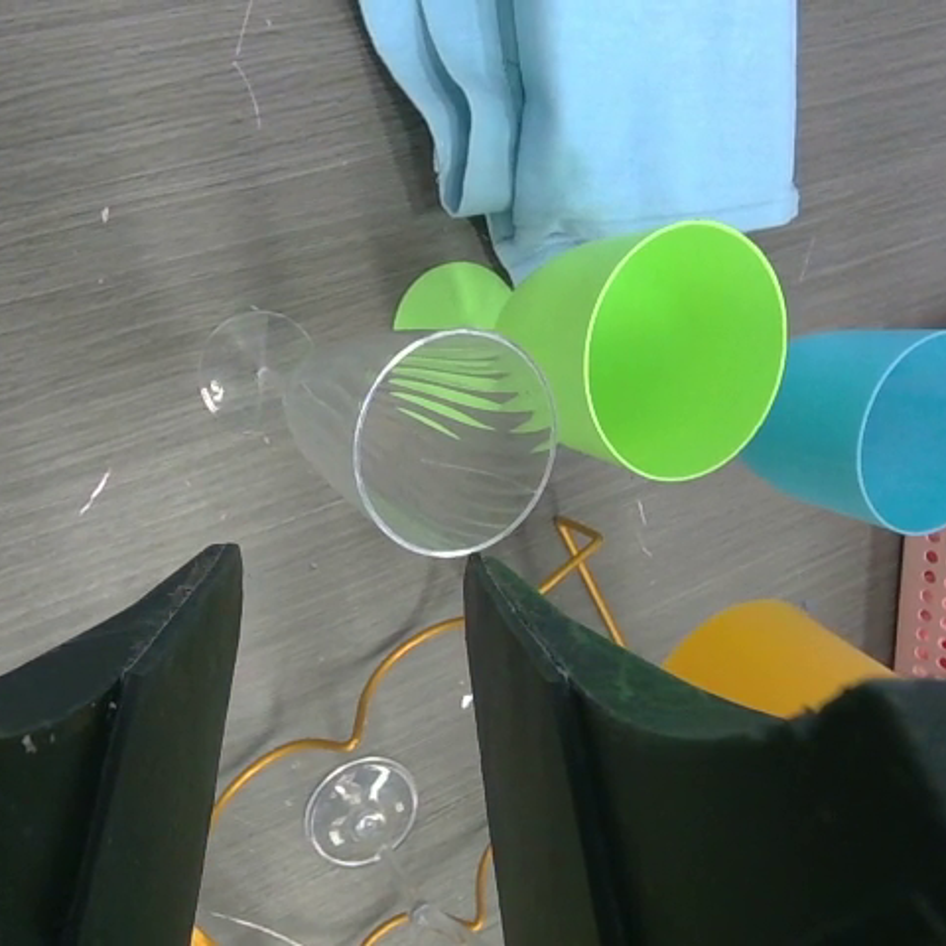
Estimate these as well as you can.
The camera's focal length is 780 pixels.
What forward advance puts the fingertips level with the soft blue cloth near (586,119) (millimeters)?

approx. 260 millimeters

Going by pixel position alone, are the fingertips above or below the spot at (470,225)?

below

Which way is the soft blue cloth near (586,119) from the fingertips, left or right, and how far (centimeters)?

right: 10.2 centimeters

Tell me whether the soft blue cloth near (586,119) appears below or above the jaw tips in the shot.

above

